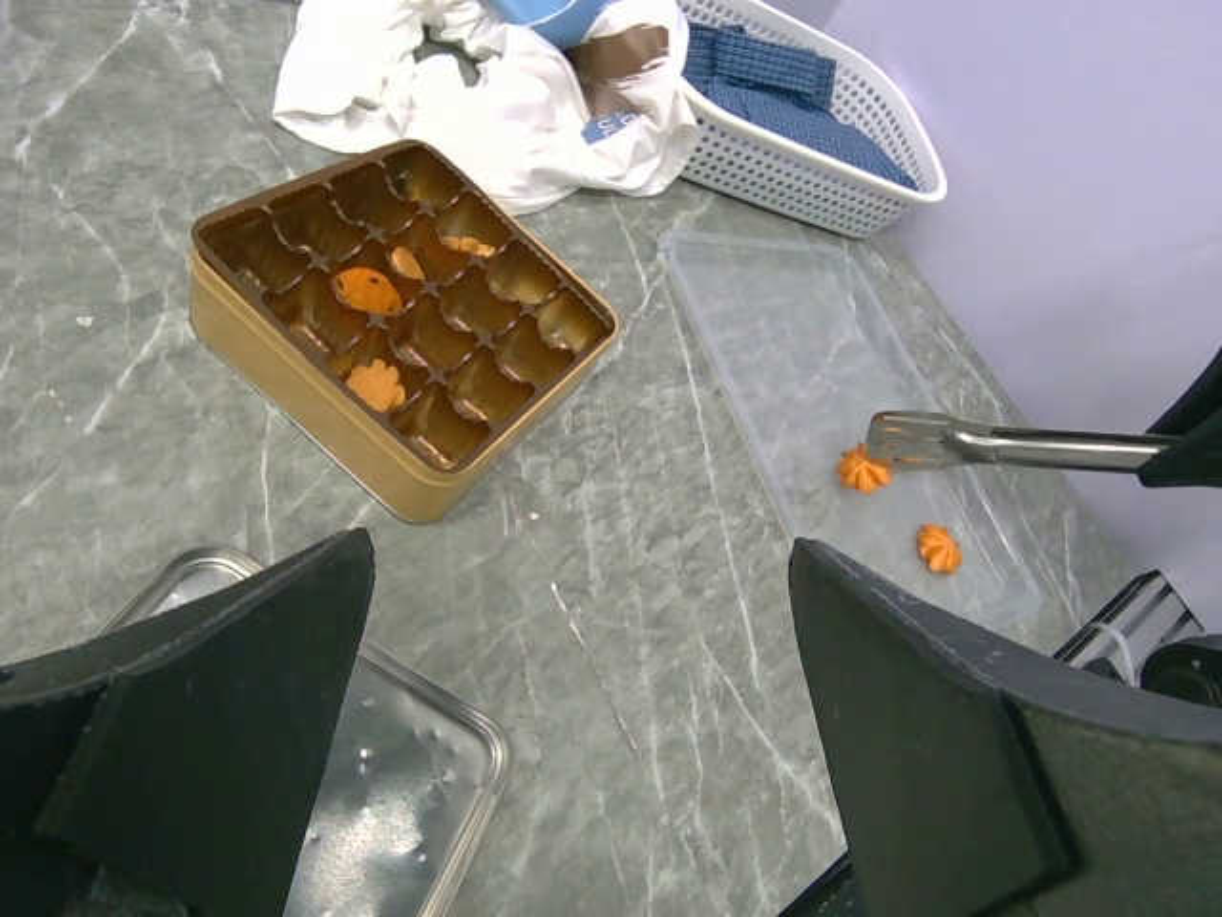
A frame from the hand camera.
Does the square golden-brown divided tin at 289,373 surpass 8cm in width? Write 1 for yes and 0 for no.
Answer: 1
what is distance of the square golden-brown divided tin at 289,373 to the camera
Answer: The square golden-brown divided tin at 289,373 sits about 376mm away.
